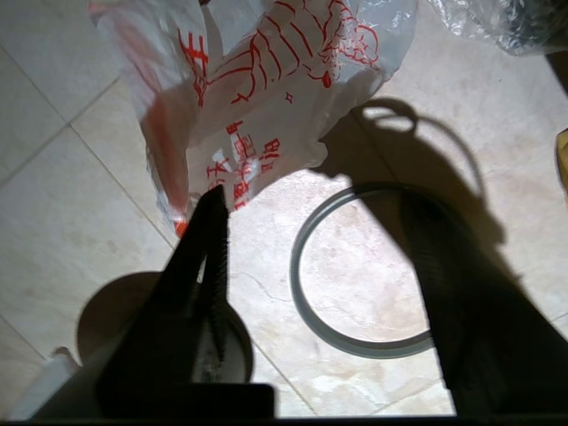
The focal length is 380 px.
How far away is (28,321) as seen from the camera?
618mm

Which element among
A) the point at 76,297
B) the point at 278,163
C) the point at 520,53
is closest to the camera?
the point at 278,163

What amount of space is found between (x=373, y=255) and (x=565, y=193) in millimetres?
253

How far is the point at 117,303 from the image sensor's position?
577 mm

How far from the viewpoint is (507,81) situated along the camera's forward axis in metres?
0.442

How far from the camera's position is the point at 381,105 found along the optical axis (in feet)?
1.515

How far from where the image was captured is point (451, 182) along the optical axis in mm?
482

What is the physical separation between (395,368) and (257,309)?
0.228 metres

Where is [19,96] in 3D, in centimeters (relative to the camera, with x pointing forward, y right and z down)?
(49.2, -34.3, -15.1)

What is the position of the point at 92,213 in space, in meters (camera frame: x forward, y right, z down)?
(0.533, -0.269, 0.001)

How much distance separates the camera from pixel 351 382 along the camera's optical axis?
0.581m

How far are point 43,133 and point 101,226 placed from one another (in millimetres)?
143

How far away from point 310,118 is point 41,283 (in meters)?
0.506

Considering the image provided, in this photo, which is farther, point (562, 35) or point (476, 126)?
point (476, 126)

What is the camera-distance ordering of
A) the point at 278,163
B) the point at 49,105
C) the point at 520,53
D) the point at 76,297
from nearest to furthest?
the point at 278,163 < the point at 520,53 < the point at 49,105 < the point at 76,297

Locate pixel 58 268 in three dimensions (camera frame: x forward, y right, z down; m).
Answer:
(0.575, -0.342, 0.084)

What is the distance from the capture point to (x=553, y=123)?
45.1 centimetres

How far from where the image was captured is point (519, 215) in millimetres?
487

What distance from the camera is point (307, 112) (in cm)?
35.2

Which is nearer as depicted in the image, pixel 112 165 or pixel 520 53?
pixel 520 53

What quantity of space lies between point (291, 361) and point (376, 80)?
41.6 centimetres

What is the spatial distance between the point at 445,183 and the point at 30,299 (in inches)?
25.58
